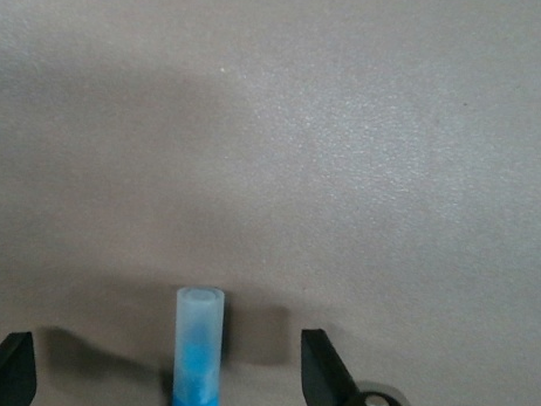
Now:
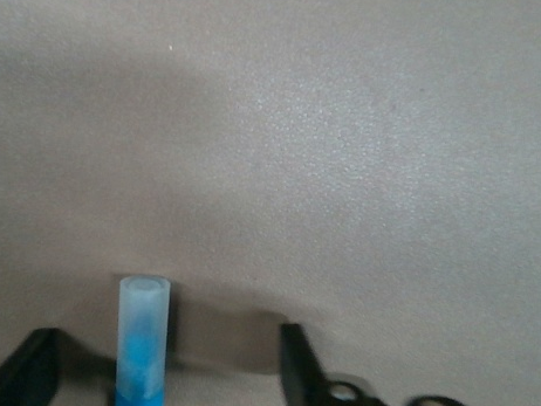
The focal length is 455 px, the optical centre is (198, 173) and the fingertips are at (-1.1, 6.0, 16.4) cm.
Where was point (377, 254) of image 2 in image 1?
[423, 264]
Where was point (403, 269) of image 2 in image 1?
[449, 278]
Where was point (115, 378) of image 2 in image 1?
[173, 383]
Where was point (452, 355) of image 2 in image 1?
[500, 363]
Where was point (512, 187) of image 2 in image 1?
out of view
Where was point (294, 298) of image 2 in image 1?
[343, 307]
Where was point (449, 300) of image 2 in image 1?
[495, 308]
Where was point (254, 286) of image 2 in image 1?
[302, 294]
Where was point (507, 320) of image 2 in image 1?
out of view
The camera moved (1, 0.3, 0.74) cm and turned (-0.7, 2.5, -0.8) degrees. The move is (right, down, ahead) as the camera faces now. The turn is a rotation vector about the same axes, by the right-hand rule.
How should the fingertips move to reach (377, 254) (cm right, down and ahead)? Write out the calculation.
Same point in image 1: (423, 264)
Lens distortion: small
Corrected for the turn = (423, 264) rotated by (0.7, -2.5, 0.8) degrees = (397, 259)
Disparity in x = 397 - 377 = 20 px
Pixels from centre = 397 - 198 = 199 px
Depth = (focal length * move right - pixels from centre * move ahead) / disparity = (455 * 1 - 199 * 0.74) / 20 = (455 - 147.26) / 20 = 307.74 / 20 = 15.4 cm
Right of the camera = (x - centre x) * depth / focal length = (377 - 198) * 15.4 / 455 = 6.1 cm
Down from the camera = (y - centre y) * depth / focal length = (254 - 173) * 15.4 / 455 = 2.7 cm
Offset = (right, down, depth) - fingertips = (6.1, 2.7, 15.4) - (-1.1, 6.0, 16.4) = (7.2, -3.3, -1.0) cm
Between the fingers? no
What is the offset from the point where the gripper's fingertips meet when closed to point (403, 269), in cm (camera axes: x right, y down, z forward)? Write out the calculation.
Same point in image 1: (449, 278)
Lens distortion: small
Corrected for the turn = (449, 278) rotated by (0.7, -2.5, 0.8) degrees = (422, 273)
Disparity in x = 422 - 403 = 19 px
Pixels from centre = 422 - 198 = 224 px
Depth = (focal length * move right - pixels from centre * move ahead) / disparity = (455 * 1 - 224 * 0.74) / 19 = (455 - 165.76) / 19 = 289.24 / 19 = 15.2 cm
Right of the camera = (x - centre x) * depth / focal length = (403 - 198) * 15.2 / 455 = 6.8 cm
Down from the camera = (y - centre y) * depth / focal length = (269 - 173) * 15.2 / 455 = 3.2 cm
Offset = (right, down, depth) - fingertips = (6.8, 3.2, 15.2) - (-1.1, 6.0, 16.4) = (7.9, -2.8, -1.2) cm
Between the fingers? no
